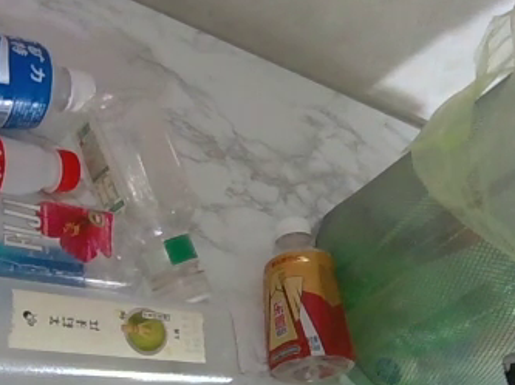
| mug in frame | No. |
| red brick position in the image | Can't see any red brick. |
